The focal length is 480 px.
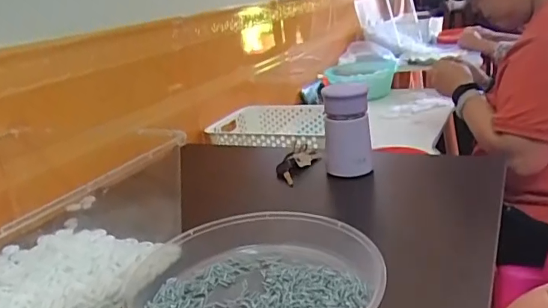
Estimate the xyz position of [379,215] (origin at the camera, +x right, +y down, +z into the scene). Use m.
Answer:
(0.178, 0.103, 0.805)

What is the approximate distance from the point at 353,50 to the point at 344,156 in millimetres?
1270

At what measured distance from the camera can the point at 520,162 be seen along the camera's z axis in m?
0.862

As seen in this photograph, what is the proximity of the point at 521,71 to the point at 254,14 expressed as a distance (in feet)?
2.265

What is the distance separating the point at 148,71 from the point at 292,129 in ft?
1.456

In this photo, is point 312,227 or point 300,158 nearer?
point 312,227

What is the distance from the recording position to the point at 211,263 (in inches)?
20.76

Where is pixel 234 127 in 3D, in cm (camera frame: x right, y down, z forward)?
(-10.0, -6.6, 119.7)

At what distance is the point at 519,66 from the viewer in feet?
2.936

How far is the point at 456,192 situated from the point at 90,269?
1.926 feet

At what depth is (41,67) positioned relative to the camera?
743 mm

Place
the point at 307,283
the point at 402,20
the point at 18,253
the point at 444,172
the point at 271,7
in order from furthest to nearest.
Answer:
the point at 402,20 > the point at 271,7 > the point at 444,172 > the point at 18,253 > the point at 307,283

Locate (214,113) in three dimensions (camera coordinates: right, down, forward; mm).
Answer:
(-217, -147, 1734)

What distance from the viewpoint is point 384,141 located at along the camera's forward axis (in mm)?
1372

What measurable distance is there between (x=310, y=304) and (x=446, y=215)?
46.6cm

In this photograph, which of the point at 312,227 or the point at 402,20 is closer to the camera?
the point at 312,227

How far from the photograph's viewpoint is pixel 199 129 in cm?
108.1

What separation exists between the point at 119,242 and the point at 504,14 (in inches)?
36.75

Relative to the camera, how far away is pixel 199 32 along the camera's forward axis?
3.702ft

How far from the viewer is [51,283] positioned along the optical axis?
47.7 centimetres

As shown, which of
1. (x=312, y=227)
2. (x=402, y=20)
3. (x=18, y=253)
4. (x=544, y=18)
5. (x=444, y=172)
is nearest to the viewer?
(x=312, y=227)

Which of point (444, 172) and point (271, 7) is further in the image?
point (271, 7)

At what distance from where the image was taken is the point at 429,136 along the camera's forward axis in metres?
1.346
